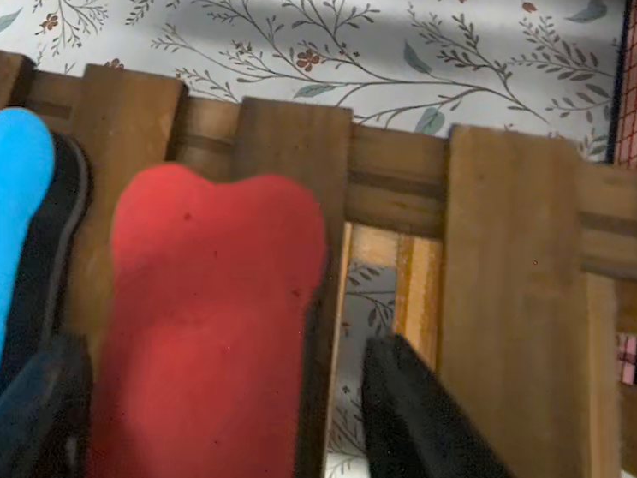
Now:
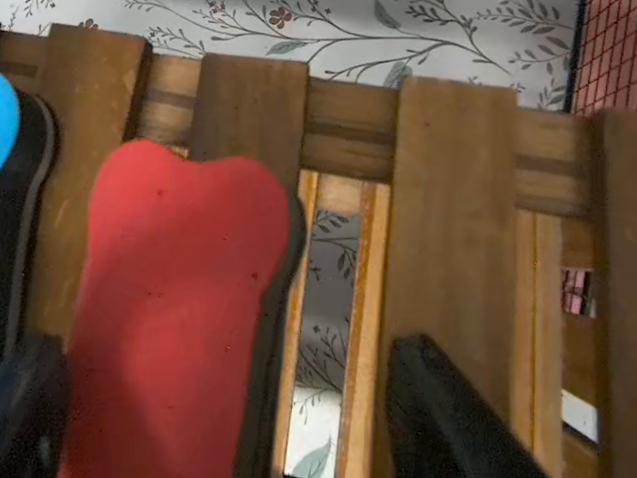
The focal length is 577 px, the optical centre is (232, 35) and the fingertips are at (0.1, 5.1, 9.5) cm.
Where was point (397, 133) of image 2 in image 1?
[449, 186]
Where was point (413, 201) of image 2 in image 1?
[469, 261]
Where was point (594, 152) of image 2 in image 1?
out of view
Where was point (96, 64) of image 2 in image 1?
[130, 106]
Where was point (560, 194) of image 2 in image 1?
[629, 257]
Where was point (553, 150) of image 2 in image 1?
[620, 208]
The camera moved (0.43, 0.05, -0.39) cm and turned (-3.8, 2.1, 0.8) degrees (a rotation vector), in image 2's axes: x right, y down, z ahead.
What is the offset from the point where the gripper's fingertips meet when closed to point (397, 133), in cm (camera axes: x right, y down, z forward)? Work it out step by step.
In image 1: (449, 186)
Lens distortion: small
With the camera's turn undone = (449, 186) rotated by (3.8, -2.1, -0.8) degrees = (424, 141)
Shift in x = 424 - 397 = 27 px
Pixels from centre = 424 - 232 = 192 px
Depth = (focal length * move right - pixels from centre * move ahead) / shift = (577 * 0.43 - 192 * (-0.39)) / 27 = (248.11 - (-74.88)) / 27 = 322.99 / 27 = 12.0 cm
Right of the camera = (x - centre x) * depth / focal length = (397 - 232) * 12.0 / 577 = 3.4 cm
Down from the camera = (y - centre y) * depth / focal length = (133 - 35) * 12.0 / 577 = 2.0 cm
Offset = (right, down, depth) - fingertips = (3.4, 2.0, 12.0) - (0.1, 5.1, 9.5) = (3.3, -3.1, 2.5) cm
Is that point where the fingertips would close? no
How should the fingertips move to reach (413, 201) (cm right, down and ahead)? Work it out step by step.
In image 1: (469, 261)
Lens distortion: small
With the camera's turn undone = (469, 261) rotated by (3.8, -2.1, -0.8) degrees = (442, 212)
Shift in x = 442 - 413 = 29 px
Pixels from centre = 442 - 232 = 210 px
Depth = (focal length * move right - pixels from centre * move ahead) / shift = (577 * 0.43 - 210 * (-0.39)) / 29 = (248.11 - (-81.9)) / 29 = 330.01 / 29 = 11.4 cm
Right of the camera: about 3.6 cm
Down from the camera: about 3.1 cm
Offset = (right, down, depth) - fingertips = (3.6, 3.1, 11.4) - (0.1, 5.1, 9.5) = (3.5, -2.0, 1.9) cm
Is that point where the fingertips would close? no
